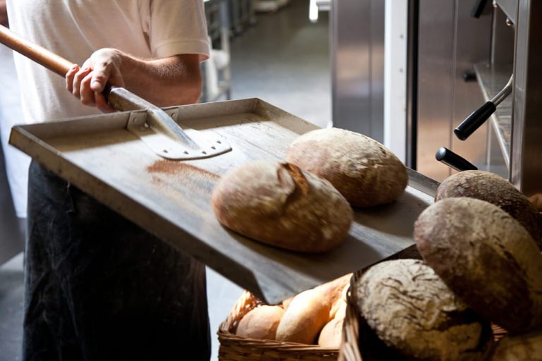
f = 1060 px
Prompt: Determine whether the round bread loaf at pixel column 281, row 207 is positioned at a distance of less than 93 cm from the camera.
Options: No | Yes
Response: No

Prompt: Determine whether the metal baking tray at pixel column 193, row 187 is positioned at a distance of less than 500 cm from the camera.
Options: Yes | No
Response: Yes

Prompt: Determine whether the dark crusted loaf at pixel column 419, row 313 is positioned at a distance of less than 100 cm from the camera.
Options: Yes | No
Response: No

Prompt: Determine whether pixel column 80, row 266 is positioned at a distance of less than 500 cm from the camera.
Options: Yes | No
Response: Yes

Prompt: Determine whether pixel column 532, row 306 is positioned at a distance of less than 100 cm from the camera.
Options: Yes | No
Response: No

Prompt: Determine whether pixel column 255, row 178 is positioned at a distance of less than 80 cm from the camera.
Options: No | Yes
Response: No

